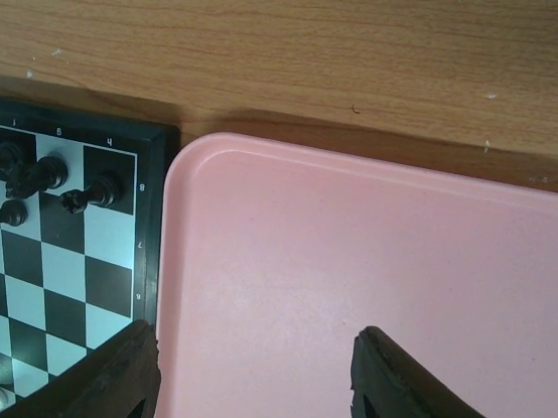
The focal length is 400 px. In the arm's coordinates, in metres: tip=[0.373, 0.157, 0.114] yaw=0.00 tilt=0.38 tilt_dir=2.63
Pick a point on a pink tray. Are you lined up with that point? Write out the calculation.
Pink tray: at (295, 247)
Spot straight below the gripper: (329, 225)
Gap right in the image ~ -0.015 m
Gap up in the image ~ -0.013 m
Image right, in the arm's axes = (cos(yaw), sin(yaw)) = (cos(0.00), sin(0.00)) = (1.000, 0.000)
Image up, in the arm's axes = (-sin(yaw), cos(yaw)) = (0.000, 1.000)
Move = gap right * image right + gap up * image up = -0.015 * (1.000, 0.000) + (-0.013) * (0.000, 1.000) = (-0.015, -0.013) m
Goal = tip + move = (0.373, 0.157) + (-0.015, -0.013) = (0.358, 0.144) m
Length of the move = sqrt((-0.015)**2 + (-0.013)**2) = 0.01985 m
Lined up (within 0.02 m)? 0.01985 < 0.02, so yes
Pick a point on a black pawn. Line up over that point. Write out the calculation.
Black pawn: at (13, 214)
Spot straight below the gripper: (329, 225)
Gap right in the image ~ -0.175 m
Gap up in the image ~ -0.007 m (as if seen from straight overhead; perspective puts the point's pixel above the landing spot)
Image right, in the arm's axes = (cos(yaw), sin(yaw)) = (cos(0.00), sin(0.00)) = (1.000, 0.000)
Image up, in the arm's axes = (-sin(yaw), cos(yaw)) = (0.000, 1.000)
Move = gap right * image right + gap up * image up = -0.175 * (1.000, 0.000) + (-0.007) * (0.000, 1.000) = (-0.175, -0.007) m
Goal = tip + move = (0.373, 0.157) + (-0.175, -0.007) = (0.198, 0.150) m
Length of the move = sqrt((-0.175)**2 + (-0.007)**2) = 0.175 m
Lined up before moving (within 0.02 m)? 0.175 >= 0.02, so no
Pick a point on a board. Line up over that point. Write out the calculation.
Board: at (28, 296)
Spot straight below the gripper: (329, 225)
Gap right in the image ~ -0.183 m
Gap up in the image ~ -0.064 m
Image right, in the arm's axes = (cos(yaw), sin(yaw)) = (cos(0.00), sin(0.00)) = (1.000, 0.000)
Image up, in the arm's axes = (-sin(yaw), cos(yaw)) = (0.000, 1.000)
Move = gap right * image right + gap up * image up = -0.183 * (1.000, 0.000) + (-0.064) * (0.000, 1.000) = (-0.183, -0.064) m
Goal = tip + move = (0.373, 0.157) + (-0.183, -0.064) = (0.190, 0.093) m
Length of the move = sqrt((-0.183)**2 + (-0.064)**2) = 0.194 m
Lined up before moving (within 0.02 m)? 0.194 >= 0.02, so no
